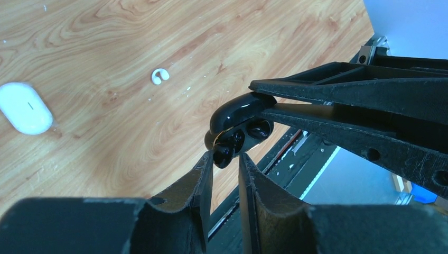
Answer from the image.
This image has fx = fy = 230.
the white earbud sideways correction: 0.108 meters to the left.
fingertip approach offset of the white earbud: 0.224 meters.
